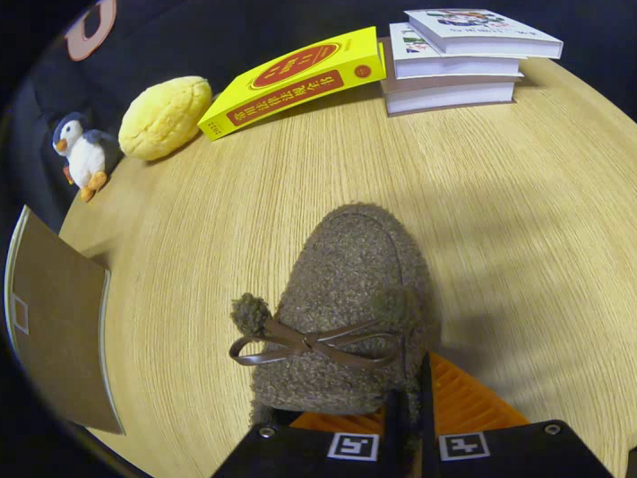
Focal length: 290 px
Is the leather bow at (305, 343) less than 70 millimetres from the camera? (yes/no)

no

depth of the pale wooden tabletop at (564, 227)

about 154 millimetres

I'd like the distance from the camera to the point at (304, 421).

about 89 millimetres

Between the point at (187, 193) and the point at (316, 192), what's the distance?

about 187 millimetres

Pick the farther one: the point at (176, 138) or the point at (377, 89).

the point at (176, 138)

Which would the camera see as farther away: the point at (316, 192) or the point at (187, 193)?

the point at (187, 193)

